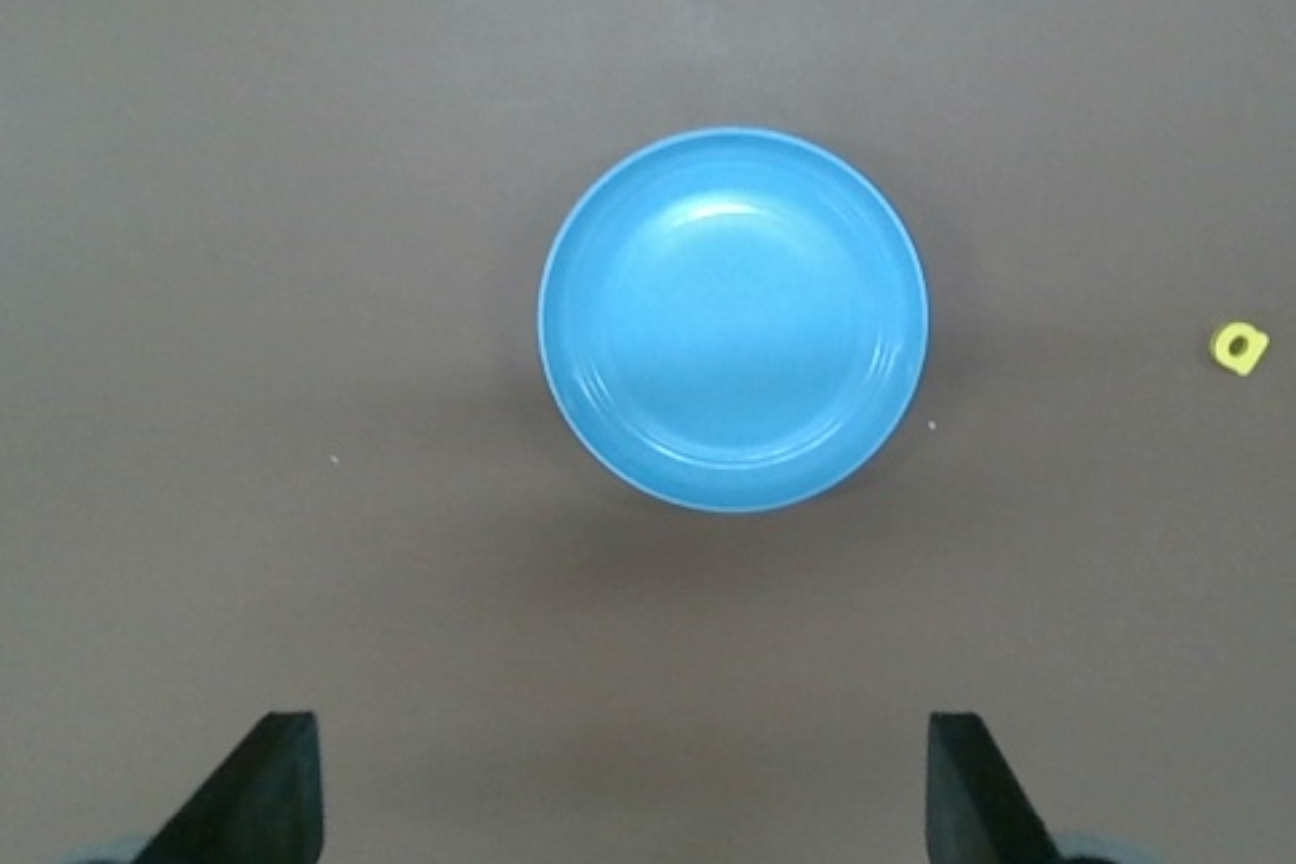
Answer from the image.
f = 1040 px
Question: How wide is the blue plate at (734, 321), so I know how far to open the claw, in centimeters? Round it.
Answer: 20 centimeters.

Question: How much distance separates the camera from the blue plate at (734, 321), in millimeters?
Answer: 546 millimeters.

